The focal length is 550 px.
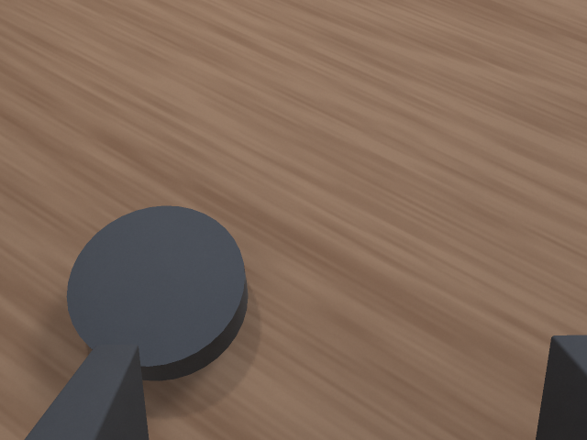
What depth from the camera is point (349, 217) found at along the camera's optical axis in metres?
0.17

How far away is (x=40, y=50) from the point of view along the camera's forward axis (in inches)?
8.31

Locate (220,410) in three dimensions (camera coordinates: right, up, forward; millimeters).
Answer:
(-19, -49, 142)

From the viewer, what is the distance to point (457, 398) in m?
0.14

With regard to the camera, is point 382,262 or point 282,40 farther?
point 282,40

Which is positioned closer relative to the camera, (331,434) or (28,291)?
(331,434)

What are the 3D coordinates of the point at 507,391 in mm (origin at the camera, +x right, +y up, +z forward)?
(56, -45, 145)

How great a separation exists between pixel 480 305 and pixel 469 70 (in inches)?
3.76

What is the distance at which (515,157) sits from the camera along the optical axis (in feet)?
0.61

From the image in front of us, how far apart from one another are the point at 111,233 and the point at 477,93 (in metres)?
0.14

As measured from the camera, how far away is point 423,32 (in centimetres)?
21.8

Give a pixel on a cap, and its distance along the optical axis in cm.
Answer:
(160, 290), 14.5 cm

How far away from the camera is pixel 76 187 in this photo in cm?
17.8

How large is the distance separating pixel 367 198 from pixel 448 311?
0.143 feet

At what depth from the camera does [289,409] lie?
142mm

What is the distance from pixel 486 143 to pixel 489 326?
6.7cm

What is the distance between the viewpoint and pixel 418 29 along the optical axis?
21.8 centimetres
